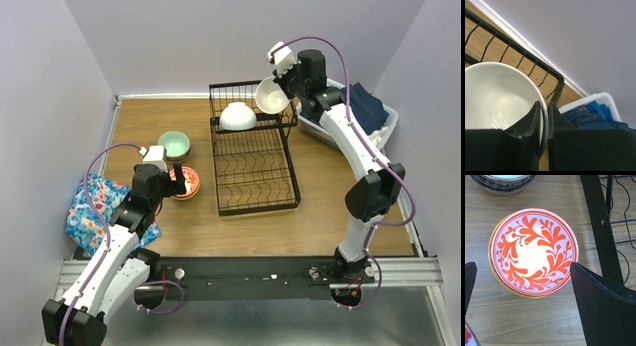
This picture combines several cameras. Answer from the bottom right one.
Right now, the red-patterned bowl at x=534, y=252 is 113 millimeters from the gripper tips.
